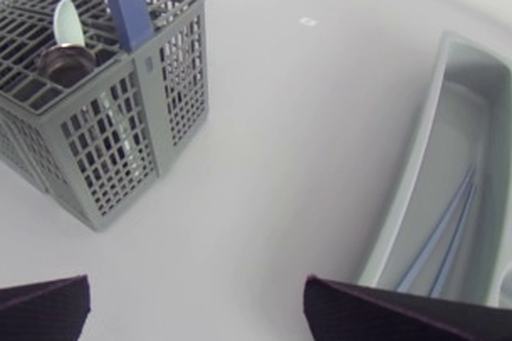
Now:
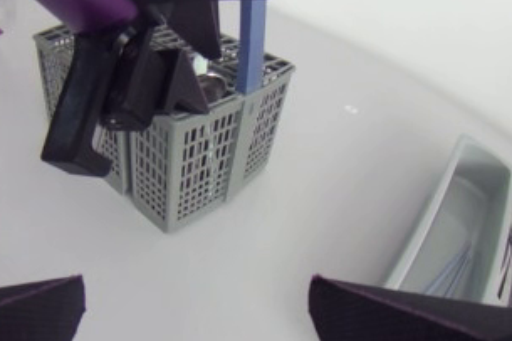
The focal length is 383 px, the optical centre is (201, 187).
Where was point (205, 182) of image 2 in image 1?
[122, 164]
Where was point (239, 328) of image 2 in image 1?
[196, 335]
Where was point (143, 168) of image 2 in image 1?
[45, 169]
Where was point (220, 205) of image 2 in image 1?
[155, 181]
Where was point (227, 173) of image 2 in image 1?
[149, 146]
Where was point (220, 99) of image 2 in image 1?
[96, 69]
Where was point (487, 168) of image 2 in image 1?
[482, 68]
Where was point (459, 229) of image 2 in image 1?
[460, 148]
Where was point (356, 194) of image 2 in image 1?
[327, 126]
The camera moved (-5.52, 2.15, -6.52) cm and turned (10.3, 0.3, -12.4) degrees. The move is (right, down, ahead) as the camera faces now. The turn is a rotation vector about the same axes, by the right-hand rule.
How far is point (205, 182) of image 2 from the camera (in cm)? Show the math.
Same point in image 1: (122, 164)
Lens distortion: small
Without the rotation = (122, 164) rotated by (-10.3, -0.3, 12.4) degrees = (119, 216)
Parallax in x = 119 - 205 = -86 px
Pixels from centre = 119 - 201 = -82 px
Depth = (focal length * move right - pixels from centre * move ahead) / parallax = (383 * (-5.52) - (-82) * (-6.52)) / (-86) = (-2114.16 - 534.64) / (-86) = -2648.8 / (-86) = 30.8 cm
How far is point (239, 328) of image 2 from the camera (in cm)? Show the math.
Same point in image 1: (196, 335)
Lens distortion: too large to triangulate
Depth by eye ~ 26.6 cm
